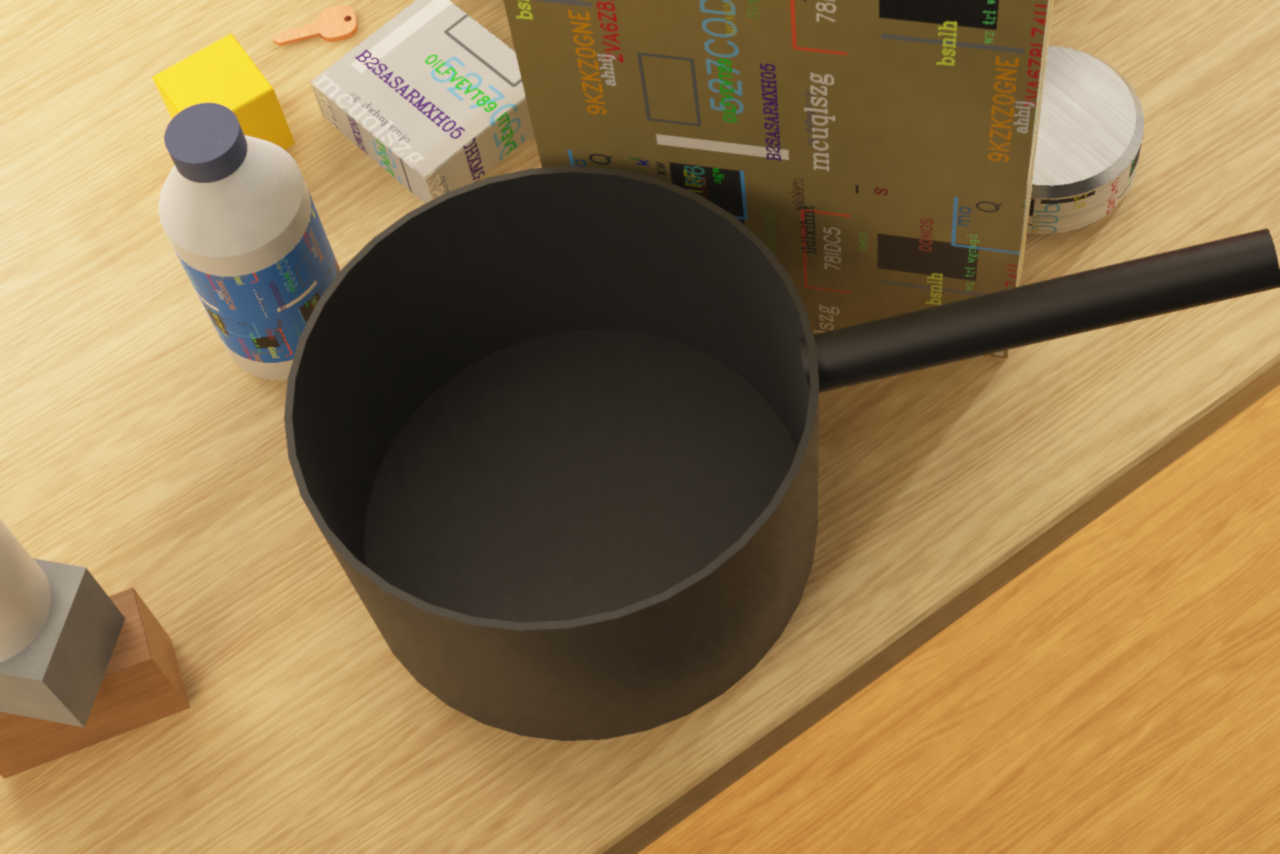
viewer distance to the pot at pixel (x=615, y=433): 87cm
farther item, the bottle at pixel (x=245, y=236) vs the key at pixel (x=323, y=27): the key
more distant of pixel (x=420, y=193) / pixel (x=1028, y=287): pixel (x=420, y=193)
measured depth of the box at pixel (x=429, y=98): 94cm
